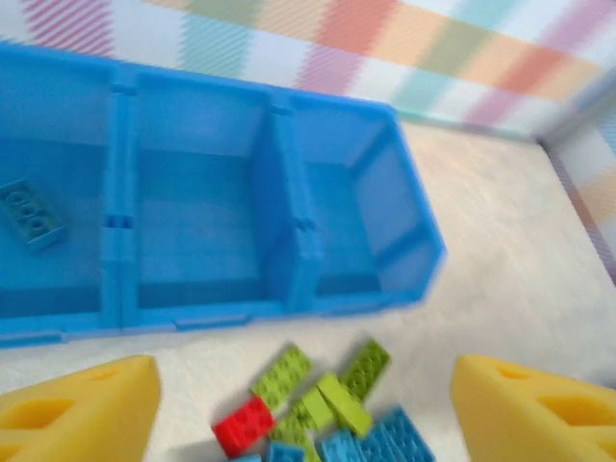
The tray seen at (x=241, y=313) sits 34.2 cm from the camera.
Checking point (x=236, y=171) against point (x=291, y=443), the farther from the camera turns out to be point (x=236, y=171).
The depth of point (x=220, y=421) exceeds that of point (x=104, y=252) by 6.4 cm.
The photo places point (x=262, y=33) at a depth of 50.8 cm.
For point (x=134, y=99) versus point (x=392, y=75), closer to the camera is point (x=134, y=99).
